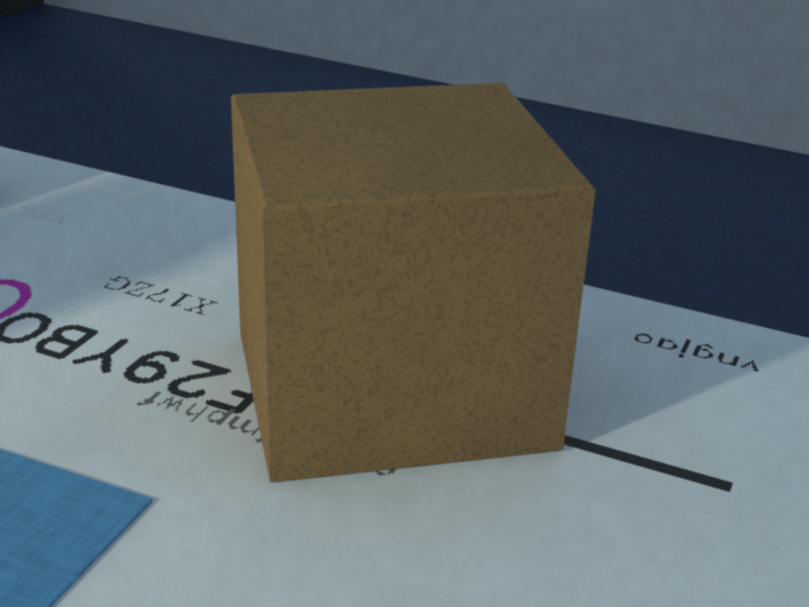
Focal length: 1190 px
- The box located at 405,276 is how far from the spot at 226,215?
- Somewhere around 15.2 centimeters.
- how far between the spot at 400,78 and the spot at 396,296
- 278.8 centimeters or so.
- Looking at this photo, is the spot at 226,215 or the spot at 363,131 farther from where the picture was taken?
- The spot at 226,215 is more distant.
- Work out how far the spot at 511,300 is from the spot at 535,375.
- I get 2.1 centimeters.
- Work out how far the spot at 511,300 is from the camera's viewpoint.
- Roughly 25.7 centimeters.
- The box located at 405,276 is how far from the camera?
- I'd say 24.8 centimeters.
